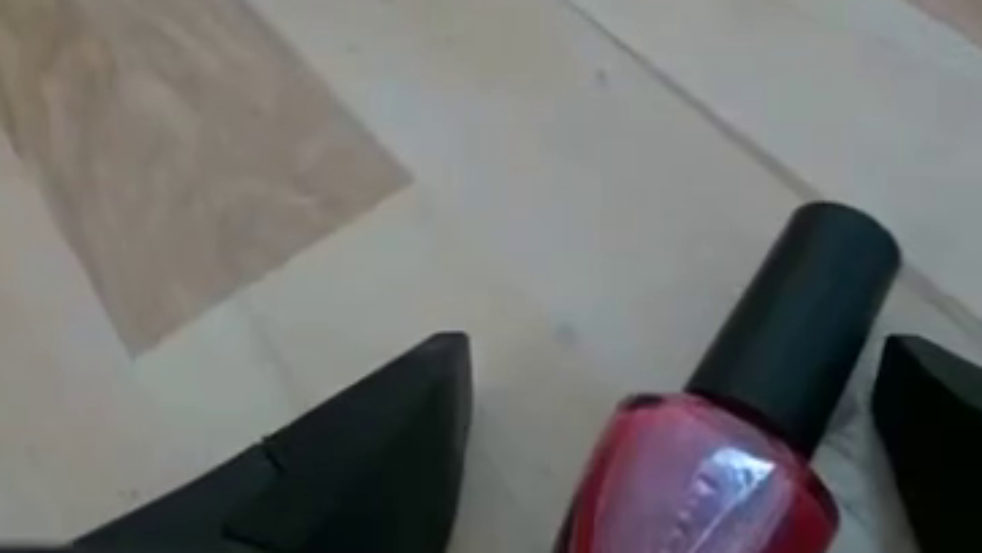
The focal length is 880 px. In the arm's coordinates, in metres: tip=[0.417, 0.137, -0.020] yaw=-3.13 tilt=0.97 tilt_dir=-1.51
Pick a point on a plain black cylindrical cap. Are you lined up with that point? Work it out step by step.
Plain black cylindrical cap: pixel (801, 321)
Where the gripper would land if it went straight down: (677, 375)
Gap right in the image ~ 0.014 m
Gap up in the image ~ 0.002 m
Image right, in the arm's axes = (cos(yaw), sin(yaw)) = (cos(-3.13), sin(-3.13)) = (-1.000, -0.012)
Image up, in the arm's axes = (-sin(yaw), cos(yaw)) = (0.012, -1.000)
Move = gap right * image right + gap up * image up = 0.014 * (-1.000, -0.012) + 0.002 * (0.012, -1.000) = (-0.014, -0.002) m
New position = tip + move = (0.417, 0.137) + (-0.014, -0.002) = (0.403, 0.135) m
Distance to move = sqrt((-0.014)**2 + (-0.002)**2) = 0.014 m
Lined up (within 0.02 m)? 0.014 < 0.02, so yes
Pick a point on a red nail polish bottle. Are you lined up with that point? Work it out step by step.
Red nail polish bottle: pixel (695, 519)
Where the gripper would land if it went straight down: (677, 375)
Gap right in the image ~ 0.001 m
Gap up in the image ~ -0.023 m
Image right, in the arm's axes = (cos(yaw), sin(yaw)) = (cos(-3.13), sin(-3.13)) = (-1.000, -0.012)
Image up, in the arm's axes = (-sin(yaw), cos(yaw)) = (0.012, -1.000)
Move = gap right * image right + gap up * image up = 0.001 * (-1.000, -0.012) + (-0.023) * (0.012, -1.000) = (-0.001, 0.023) m
New position = tip + move = (0.417, 0.137) + (-0.001, 0.023) = (0.416, 0.160) m
Distance to move = sqrt((-0.001)**2 + 0.023**2) = 0.023 m
Lined up (within 0.02 m)? 0.023 >= 0.02, so no
